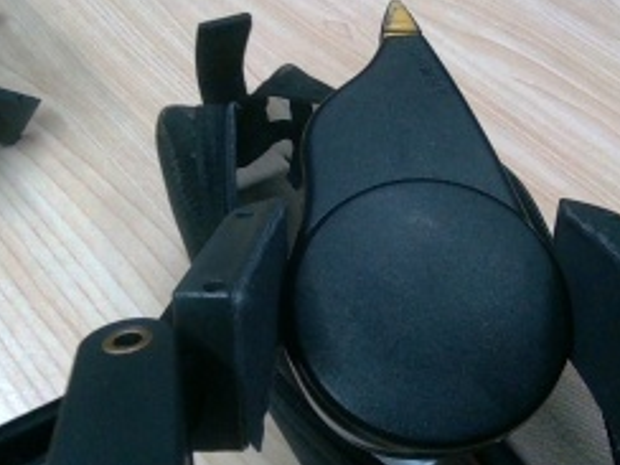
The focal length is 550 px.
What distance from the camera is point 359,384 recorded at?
0.08 metres

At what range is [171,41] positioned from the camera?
0.31m

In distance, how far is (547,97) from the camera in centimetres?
29.4

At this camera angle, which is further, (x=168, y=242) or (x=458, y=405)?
(x=168, y=242)

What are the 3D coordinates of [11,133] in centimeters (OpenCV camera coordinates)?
(-13.1, -4.4, 25.6)

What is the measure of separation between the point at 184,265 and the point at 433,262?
0.521 ft

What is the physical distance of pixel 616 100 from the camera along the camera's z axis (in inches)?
11.56

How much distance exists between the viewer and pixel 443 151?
108 mm

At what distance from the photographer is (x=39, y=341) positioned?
0.699ft

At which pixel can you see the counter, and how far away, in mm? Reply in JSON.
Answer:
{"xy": [613, 67], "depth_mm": 310}

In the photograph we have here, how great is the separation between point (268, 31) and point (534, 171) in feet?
0.55

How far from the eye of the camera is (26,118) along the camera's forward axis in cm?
25.7

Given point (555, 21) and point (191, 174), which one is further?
point (555, 21)

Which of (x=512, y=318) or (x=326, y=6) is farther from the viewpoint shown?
(x=326, y=6)

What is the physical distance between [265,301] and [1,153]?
0.744 feet

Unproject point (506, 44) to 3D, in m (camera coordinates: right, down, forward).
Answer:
(0.118, -0.113, 0.317)

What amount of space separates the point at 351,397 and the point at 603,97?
0.930 ft

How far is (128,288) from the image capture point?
225 millimetres
